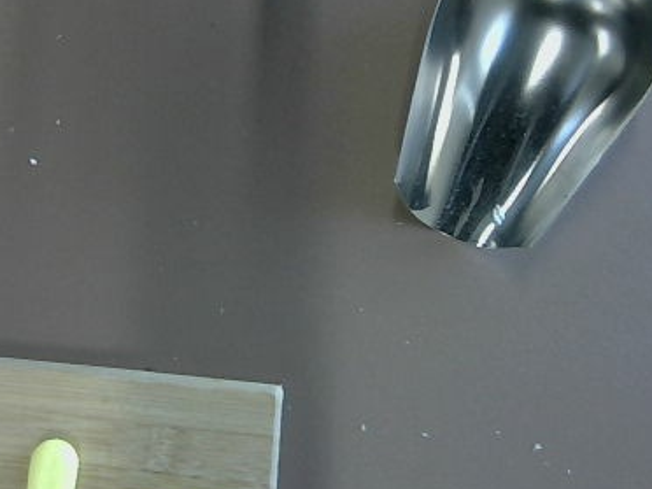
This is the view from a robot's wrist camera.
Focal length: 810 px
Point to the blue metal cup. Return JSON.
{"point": null}
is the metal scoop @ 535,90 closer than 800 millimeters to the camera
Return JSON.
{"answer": true}
